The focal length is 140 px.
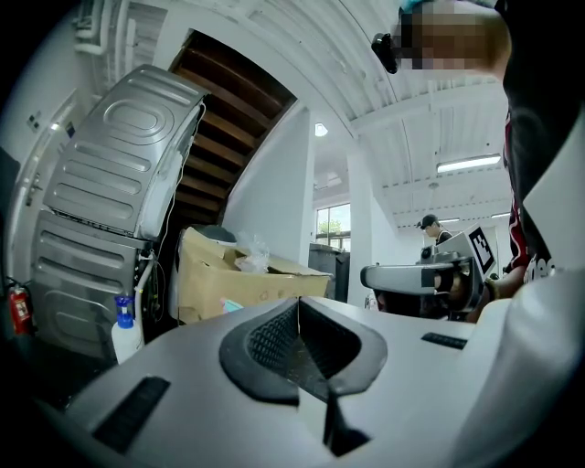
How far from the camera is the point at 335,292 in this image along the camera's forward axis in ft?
4.70

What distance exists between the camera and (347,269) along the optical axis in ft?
5.35

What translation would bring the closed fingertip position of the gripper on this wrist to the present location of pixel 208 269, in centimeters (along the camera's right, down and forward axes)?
(-22.3, 4.1, 20.0)

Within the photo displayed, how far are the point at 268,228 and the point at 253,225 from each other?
0.28 m

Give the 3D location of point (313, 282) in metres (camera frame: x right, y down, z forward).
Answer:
(0.084, 0.215, 0.555)

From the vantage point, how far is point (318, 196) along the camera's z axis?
386.7 centimetres

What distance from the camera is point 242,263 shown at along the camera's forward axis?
505 mm

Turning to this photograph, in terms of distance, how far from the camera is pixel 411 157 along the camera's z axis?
5.770 ft

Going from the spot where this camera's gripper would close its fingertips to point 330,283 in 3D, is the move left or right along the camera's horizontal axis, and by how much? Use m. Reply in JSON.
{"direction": "right", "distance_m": 0.359}

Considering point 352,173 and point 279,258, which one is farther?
point 352,173

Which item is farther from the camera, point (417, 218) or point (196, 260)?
point (417, 218)

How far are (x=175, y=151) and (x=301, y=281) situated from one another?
0.86 m

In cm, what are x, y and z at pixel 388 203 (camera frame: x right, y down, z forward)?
(265.8, -80.0, 338.4)

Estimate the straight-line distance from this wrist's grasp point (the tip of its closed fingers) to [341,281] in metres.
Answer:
1.63

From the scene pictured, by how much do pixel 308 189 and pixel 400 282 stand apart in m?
0.96

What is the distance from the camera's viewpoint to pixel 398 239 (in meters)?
4.82

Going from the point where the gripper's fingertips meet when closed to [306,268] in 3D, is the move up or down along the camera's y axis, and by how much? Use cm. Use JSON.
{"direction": "down", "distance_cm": 14.2}

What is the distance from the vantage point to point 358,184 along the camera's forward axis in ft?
5.16

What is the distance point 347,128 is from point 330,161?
126.5cm

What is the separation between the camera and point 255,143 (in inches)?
58.18

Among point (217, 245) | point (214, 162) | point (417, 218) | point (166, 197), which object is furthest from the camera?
point (417, 218)

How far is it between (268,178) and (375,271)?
4.780 feet

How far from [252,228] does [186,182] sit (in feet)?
3.85

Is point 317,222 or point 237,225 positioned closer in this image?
point 237,225

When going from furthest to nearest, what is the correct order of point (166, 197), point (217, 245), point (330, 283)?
point (330, 283), point (217, 245), point (166, 197)

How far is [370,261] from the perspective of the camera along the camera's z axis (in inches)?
51.55

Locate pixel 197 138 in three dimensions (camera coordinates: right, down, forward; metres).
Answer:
(-1.069, -1.042, 1.176)
